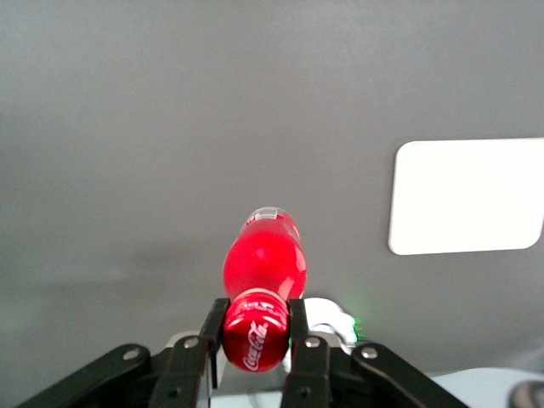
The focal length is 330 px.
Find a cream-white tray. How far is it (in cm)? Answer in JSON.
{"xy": [465, 198], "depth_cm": 75.1}
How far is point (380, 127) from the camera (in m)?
0.690
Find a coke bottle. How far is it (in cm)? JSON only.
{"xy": [265, 259], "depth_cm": 17.8}
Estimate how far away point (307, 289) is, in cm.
77.9
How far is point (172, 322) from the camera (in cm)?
76.9
